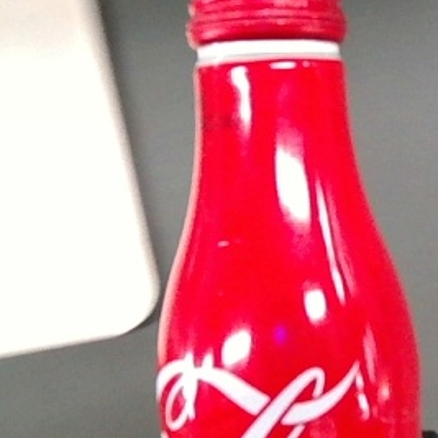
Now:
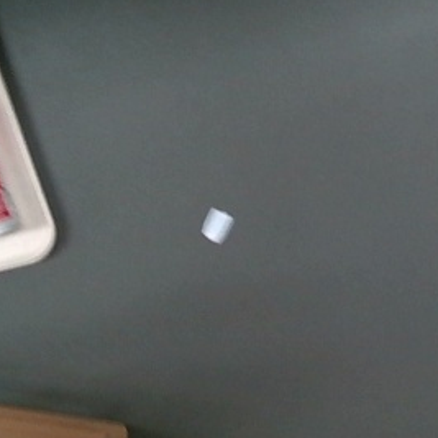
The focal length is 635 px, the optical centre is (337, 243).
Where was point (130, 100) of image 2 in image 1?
hidden
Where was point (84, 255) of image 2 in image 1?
hidden
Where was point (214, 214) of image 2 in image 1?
hidden
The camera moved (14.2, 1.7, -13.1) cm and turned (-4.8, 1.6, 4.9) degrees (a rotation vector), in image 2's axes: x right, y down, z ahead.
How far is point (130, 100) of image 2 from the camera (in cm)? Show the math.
Same point in image 1: hidden, so can't triangulate
Depth by eye ≈ 58.3 cm
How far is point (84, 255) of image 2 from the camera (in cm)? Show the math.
Same point in image 1: hidden, so can't triangulate
Depth by eye ≈ 61.4 cm
